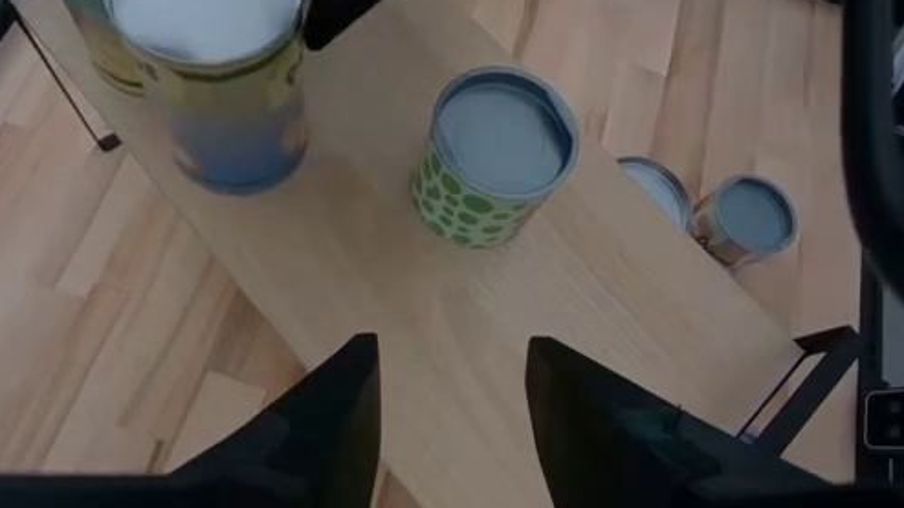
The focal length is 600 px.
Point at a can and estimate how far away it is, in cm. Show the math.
Location: (503, 140)
Edges: (467, 247), (526, 71)
Size in the image = √((526 - 467)² + (247 - 71)²) = 186 px
Real size ≈ 8.3 cm
Distance from the camera = focal length · real size / size in the image = 600 · 8.3 / 186 = 26.8 cm
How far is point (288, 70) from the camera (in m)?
0.232
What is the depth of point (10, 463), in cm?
36.1
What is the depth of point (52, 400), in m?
0.376
